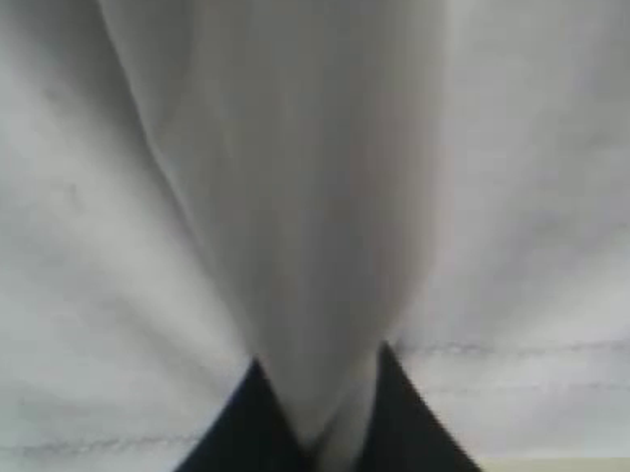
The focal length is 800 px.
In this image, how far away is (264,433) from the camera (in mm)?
88

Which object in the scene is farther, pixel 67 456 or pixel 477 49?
pixel 67 456

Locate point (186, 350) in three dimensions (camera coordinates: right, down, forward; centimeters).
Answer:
(-2.0, 1.8, 12.7)

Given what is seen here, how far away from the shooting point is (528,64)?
0.106m

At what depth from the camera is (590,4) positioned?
0.102 m

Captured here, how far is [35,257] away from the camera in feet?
0.390

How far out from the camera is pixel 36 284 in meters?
0.121

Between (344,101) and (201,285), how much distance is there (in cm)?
3.6

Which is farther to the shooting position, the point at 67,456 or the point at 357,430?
the point at 67,456

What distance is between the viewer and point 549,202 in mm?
117

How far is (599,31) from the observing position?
104 mm

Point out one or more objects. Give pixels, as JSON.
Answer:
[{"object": "hem", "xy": [332, 410]}]

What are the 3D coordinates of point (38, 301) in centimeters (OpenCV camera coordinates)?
(-4.2, 1.0, 12.3)

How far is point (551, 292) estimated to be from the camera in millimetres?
125

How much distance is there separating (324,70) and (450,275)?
0.129ft

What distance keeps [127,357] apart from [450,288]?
5.1 centimetres
